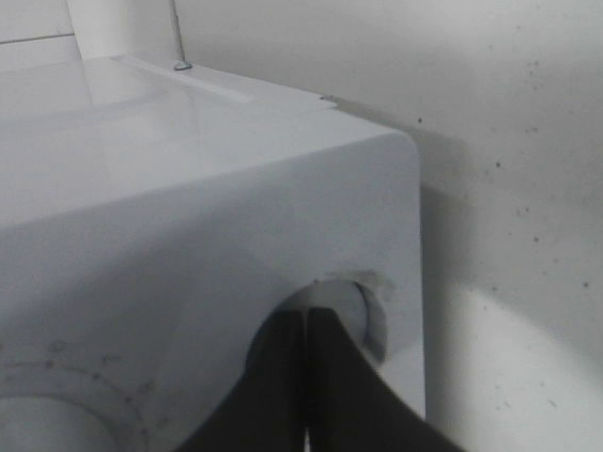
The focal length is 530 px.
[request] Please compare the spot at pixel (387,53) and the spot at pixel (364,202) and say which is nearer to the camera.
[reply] spot at pixel (364,202)
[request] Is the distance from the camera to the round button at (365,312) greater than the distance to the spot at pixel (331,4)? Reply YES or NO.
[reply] NO.
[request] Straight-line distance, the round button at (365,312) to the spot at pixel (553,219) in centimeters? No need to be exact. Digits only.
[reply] 4
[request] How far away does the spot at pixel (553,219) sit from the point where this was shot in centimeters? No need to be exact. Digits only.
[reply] 11
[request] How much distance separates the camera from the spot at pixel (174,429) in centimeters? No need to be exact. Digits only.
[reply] 10
